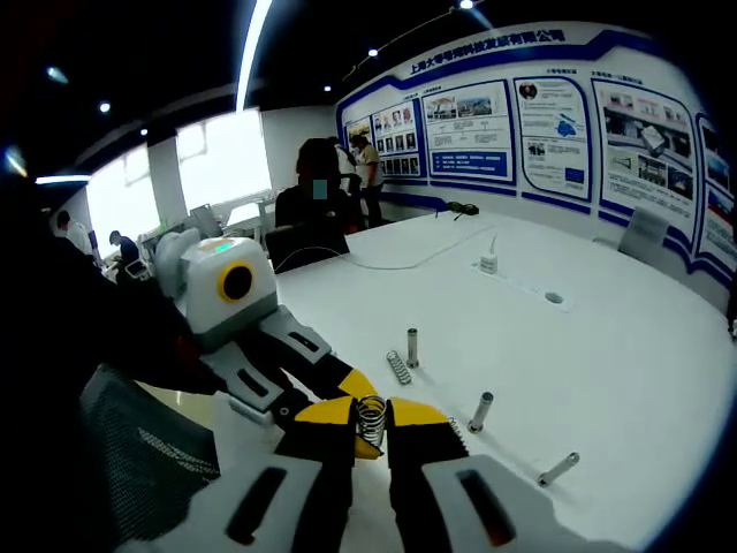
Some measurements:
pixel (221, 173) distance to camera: 11.3 ft
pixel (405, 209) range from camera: 11.5 ft
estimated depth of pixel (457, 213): 3.4 ft
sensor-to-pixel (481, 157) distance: 6.7 ft
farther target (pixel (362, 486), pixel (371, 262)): pixel (371, 262)
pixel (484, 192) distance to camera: 7.3 ft
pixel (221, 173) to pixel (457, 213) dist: 14.1 ft
